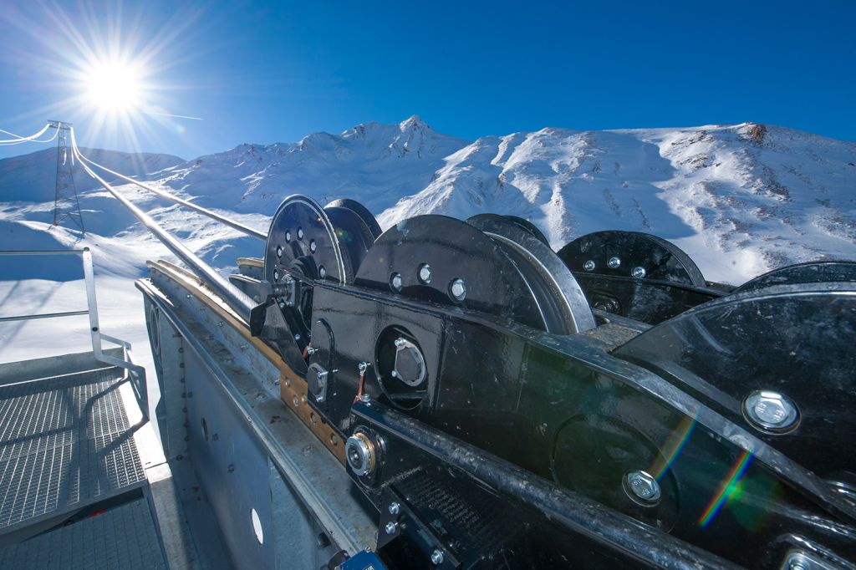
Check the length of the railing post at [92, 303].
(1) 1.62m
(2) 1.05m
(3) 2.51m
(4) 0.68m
2
